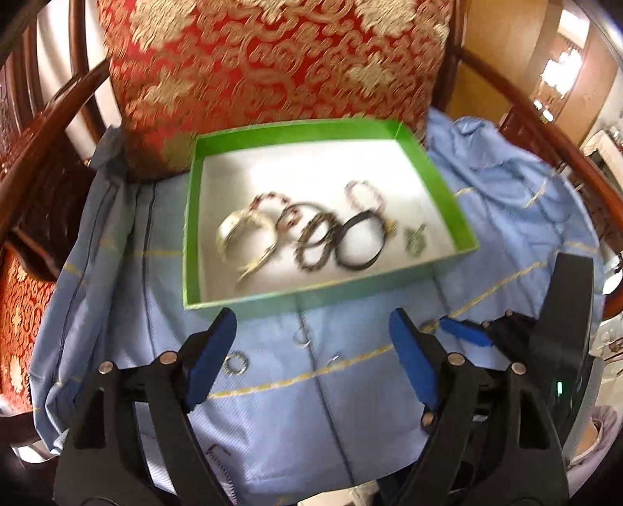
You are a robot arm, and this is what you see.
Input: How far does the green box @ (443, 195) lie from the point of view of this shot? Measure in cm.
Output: 24.5
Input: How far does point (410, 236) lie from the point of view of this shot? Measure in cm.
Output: 28.1
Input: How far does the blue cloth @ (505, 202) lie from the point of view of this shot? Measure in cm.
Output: 27.3
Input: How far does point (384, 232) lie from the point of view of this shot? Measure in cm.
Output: 25.5
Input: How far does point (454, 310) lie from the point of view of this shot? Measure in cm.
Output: 24.2
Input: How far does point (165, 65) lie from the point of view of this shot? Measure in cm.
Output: 15.5
